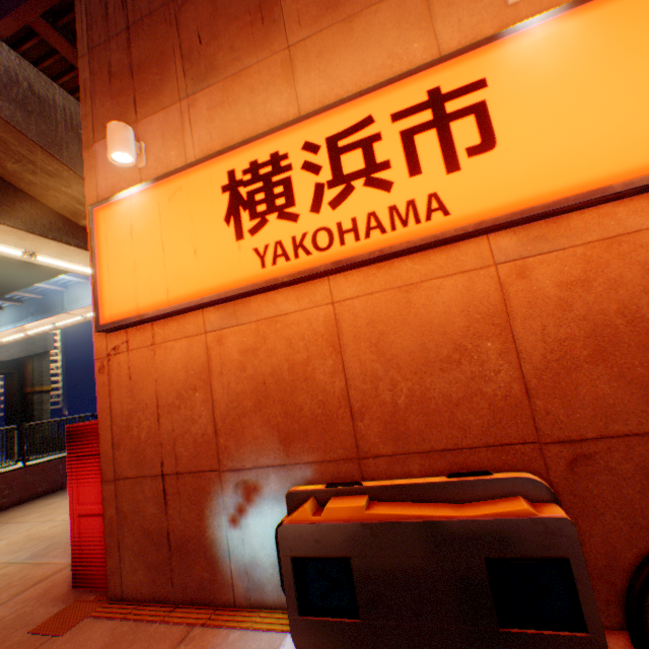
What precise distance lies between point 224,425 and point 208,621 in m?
1.78

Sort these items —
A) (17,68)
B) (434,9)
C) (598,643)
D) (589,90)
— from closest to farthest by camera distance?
(598,643), (589,90), (434,9), (17,68)

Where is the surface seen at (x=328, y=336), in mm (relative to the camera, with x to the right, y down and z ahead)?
(35, 116, 3215)

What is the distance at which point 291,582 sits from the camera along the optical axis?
2.41 meters

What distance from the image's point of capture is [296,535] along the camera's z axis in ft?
7.98

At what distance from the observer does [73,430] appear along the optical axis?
14.4 ft

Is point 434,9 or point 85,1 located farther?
point 85,1

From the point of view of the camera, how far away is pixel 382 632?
7.16 feet

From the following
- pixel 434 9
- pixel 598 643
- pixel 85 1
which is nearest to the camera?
pixel 598 643

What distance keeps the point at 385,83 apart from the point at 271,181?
1414mm

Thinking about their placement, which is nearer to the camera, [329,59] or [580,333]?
[580,333]

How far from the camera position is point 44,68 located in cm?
681

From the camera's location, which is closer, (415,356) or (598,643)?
(598,643)

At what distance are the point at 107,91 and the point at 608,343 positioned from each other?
6.61 meters

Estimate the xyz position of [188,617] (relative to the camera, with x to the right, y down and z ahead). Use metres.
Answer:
(-1.35, 2.89, 3.20)

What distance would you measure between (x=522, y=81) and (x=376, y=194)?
57.2 inches

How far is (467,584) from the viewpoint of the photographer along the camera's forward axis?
6.75 feet

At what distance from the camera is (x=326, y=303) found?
3.25 m

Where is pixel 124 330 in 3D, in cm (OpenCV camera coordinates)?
(-250, 7, 406)

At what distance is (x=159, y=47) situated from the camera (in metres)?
4.35

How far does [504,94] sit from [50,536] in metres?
9.53

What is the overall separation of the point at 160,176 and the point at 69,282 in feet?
58.8

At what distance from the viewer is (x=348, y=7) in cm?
350
